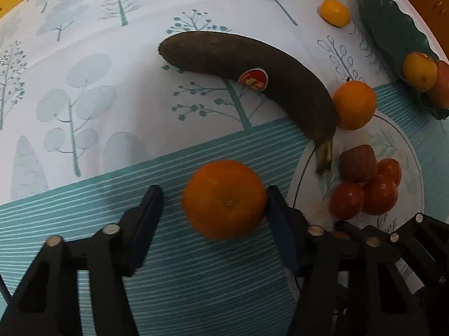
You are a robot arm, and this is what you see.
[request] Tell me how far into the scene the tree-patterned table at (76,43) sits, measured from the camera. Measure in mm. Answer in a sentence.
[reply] Seen from the camera, the tree-patterned table lies at a depth of 157 mm.
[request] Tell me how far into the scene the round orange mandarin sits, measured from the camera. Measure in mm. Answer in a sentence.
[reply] Seen from the camera, the round orange mandarin lies at a depth of 96 mm.
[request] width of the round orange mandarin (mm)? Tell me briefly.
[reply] The round orange mandarin is approximately 44 mm in width.
